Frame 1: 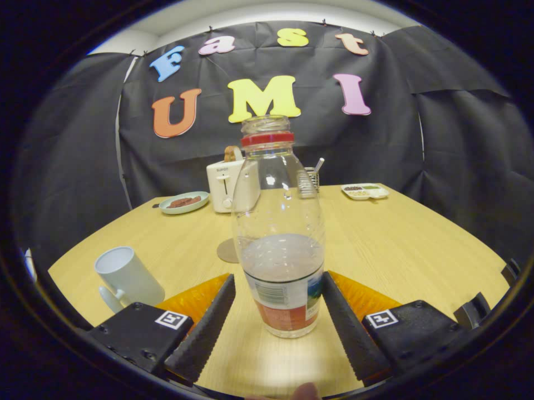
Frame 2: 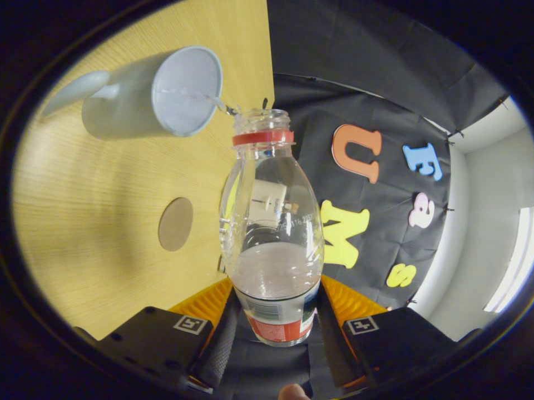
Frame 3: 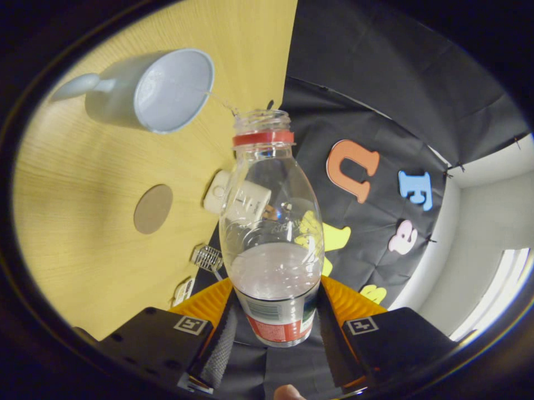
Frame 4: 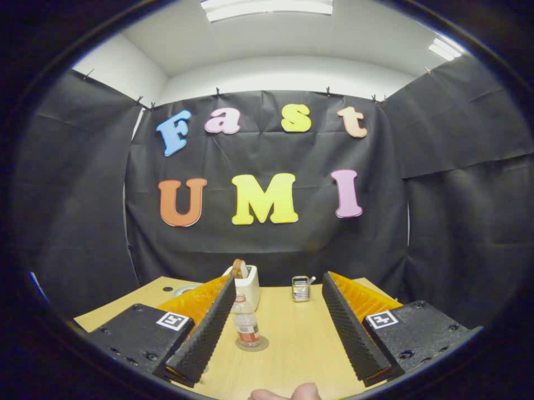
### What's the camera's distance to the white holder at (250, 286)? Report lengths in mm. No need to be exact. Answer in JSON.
{"estimate_mm": 543}

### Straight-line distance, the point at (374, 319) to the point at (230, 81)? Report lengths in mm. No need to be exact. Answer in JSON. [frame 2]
{"estimate_mm": 493}

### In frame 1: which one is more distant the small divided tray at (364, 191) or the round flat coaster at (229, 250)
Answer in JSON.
{"estimate": "small divided tray"}

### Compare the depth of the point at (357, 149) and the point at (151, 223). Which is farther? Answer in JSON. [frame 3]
{"estimate": "point at (357, 149)"}

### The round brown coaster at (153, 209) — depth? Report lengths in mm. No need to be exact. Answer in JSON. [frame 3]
{"estimate_mm": 301}

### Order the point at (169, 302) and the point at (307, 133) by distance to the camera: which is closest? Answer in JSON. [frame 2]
{"estimate": "point at (169, 302)"}

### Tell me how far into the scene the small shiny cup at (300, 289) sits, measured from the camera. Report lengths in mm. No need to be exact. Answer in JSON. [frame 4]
{"estimate_mm": 633}

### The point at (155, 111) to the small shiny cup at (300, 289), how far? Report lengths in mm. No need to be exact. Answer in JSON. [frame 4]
{"estimate_mm": 1814}

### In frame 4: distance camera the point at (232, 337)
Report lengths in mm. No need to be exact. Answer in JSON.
{"estimate_mm": 373}

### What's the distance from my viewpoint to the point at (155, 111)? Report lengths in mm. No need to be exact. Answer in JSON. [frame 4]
{"estimate_mm": 1197}

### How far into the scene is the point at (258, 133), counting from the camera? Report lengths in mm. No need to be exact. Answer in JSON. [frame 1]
{"estimate_mm": 107}

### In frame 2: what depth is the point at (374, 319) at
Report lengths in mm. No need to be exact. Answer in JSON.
{"estimate_mm": 55}

